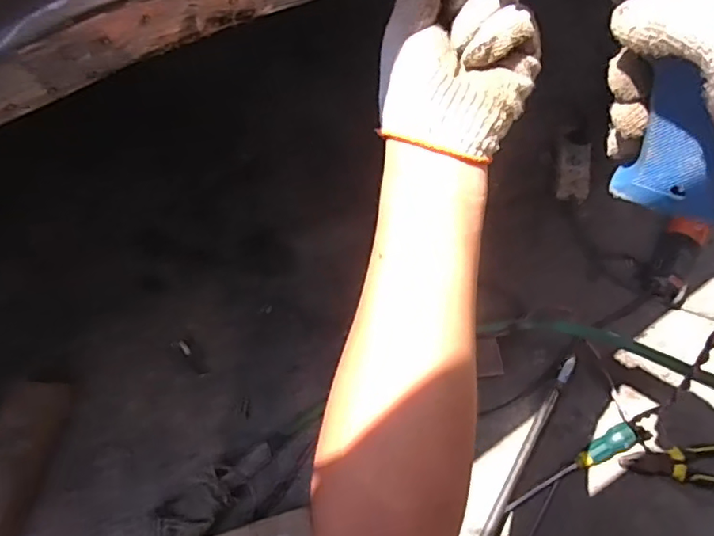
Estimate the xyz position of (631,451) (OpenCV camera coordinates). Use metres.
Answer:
(0.384, 0.256, 0.784)

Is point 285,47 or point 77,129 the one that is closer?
point 77,129

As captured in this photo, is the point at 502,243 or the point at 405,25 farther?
the point at 502,243

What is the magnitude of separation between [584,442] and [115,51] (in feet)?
2.450

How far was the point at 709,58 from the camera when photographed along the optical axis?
0.678 ft

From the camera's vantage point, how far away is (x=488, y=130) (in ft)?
1.050

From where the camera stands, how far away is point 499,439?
2.593 feet

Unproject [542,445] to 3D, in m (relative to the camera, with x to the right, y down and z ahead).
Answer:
(0.253, 0.240, 0.768)

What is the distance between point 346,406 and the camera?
1.115 feet

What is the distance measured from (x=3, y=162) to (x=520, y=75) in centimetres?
87.9

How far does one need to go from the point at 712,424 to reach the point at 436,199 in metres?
0.697

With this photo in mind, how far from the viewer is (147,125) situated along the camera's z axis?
39.25 inches

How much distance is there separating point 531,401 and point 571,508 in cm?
14.4

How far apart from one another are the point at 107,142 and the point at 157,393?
1.429ft

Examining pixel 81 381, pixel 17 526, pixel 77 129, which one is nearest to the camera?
pixel 17 526

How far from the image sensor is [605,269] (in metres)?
0.916

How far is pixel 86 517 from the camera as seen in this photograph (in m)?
0.754

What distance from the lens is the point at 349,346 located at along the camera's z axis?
34.9 centimetres

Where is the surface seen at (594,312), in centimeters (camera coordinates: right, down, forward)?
(37.3, 6.9, 87.2)

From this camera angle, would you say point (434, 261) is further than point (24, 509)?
No

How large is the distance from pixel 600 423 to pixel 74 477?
71.8 cm

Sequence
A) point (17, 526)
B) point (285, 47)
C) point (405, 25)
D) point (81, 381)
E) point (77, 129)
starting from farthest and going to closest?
point (285, 47)
point (77, 129)
point (81, 381)
point (17, 526)
point (405, 25)

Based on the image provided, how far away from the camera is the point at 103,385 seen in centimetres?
84.3
